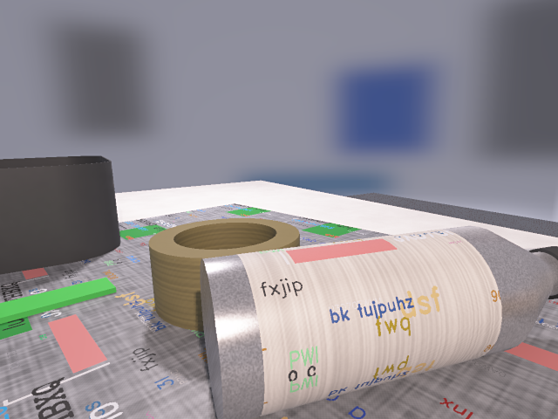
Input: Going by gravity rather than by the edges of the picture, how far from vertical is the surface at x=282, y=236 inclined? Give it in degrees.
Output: 90
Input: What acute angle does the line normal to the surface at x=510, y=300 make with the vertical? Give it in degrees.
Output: 74
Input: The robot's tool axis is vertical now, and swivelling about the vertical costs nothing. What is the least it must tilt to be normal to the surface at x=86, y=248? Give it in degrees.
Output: 90
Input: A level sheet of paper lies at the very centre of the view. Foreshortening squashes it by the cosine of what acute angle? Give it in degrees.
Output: 79
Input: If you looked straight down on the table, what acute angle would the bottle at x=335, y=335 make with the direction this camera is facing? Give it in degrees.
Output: 72
